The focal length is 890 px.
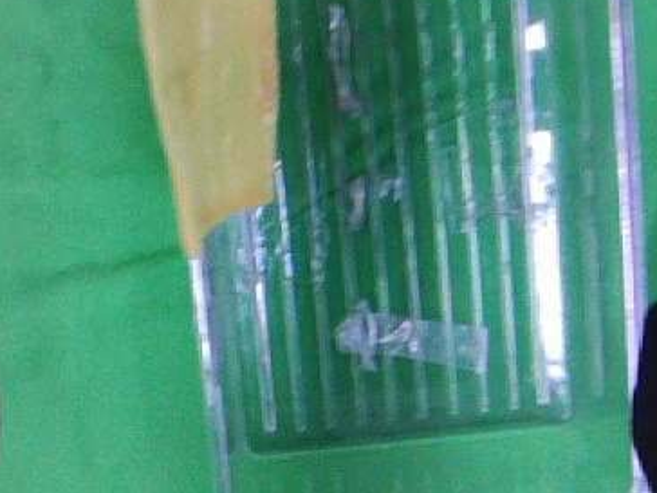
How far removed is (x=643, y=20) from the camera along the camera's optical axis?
0.995ft

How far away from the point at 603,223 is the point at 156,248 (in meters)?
0.16

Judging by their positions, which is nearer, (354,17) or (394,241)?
(354,17)

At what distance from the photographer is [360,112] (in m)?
0.30

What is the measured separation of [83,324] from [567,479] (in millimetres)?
186

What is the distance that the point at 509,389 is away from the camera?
33.3 centimetres

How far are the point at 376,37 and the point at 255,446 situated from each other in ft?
0.50

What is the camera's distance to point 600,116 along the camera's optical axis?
311 mm

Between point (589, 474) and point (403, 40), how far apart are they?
0.18 meters

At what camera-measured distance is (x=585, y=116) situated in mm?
310

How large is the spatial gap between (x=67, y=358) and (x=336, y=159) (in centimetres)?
11.6

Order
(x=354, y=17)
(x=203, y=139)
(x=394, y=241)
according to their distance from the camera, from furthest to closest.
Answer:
1. (x=394, y=241)
2. (x=354, y=17)
3. (x=203, y=139)

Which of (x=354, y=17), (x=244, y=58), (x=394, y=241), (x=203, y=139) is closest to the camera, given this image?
(x=203, y=139)

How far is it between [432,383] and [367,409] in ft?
0.08

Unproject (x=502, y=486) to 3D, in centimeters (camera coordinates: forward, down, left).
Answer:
(34.5, 8.7, -6.4)

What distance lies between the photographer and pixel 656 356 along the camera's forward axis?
11.8 centimetres

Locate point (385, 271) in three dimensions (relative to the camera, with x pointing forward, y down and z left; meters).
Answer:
(0.317, 0.009, -0.020)

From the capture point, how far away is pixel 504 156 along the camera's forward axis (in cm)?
31.0

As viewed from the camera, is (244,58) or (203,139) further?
(244,58)

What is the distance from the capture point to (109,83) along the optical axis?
0.29 meters

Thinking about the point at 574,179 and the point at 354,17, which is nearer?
the point at 354,17

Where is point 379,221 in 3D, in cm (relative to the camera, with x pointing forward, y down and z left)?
(31.2, -0.9, -1.8)

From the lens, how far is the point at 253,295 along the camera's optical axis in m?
0.31
